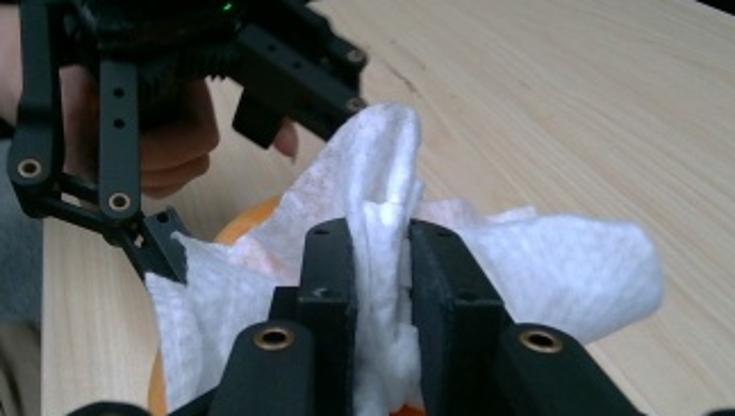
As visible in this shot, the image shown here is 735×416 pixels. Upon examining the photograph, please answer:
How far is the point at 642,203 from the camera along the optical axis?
11.62 inches

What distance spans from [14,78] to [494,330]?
0.196m

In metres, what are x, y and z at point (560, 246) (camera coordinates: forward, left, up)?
(0.111, -0.042, -0.009)

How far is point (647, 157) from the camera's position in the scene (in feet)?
1.073

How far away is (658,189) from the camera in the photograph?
0.305 meters

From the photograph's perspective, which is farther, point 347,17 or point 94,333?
point 347,17

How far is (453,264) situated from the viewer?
8.2 centimetres

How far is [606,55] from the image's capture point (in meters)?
0.432

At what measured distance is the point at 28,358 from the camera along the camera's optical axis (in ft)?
1.032

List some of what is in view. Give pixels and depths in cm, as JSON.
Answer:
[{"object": "white tissue", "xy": [383, 223], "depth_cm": 9.9}]

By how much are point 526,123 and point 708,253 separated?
136 mm

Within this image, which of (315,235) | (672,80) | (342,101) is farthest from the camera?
(672,80)

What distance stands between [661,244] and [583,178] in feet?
0.193

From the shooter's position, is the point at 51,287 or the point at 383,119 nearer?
the point at 383,119

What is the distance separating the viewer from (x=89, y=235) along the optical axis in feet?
0.873

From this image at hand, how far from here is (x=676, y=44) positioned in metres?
0.450

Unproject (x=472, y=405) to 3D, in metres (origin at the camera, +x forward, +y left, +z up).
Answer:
(0.074, -0.016, -0.030)

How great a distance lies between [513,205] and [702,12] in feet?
1.195
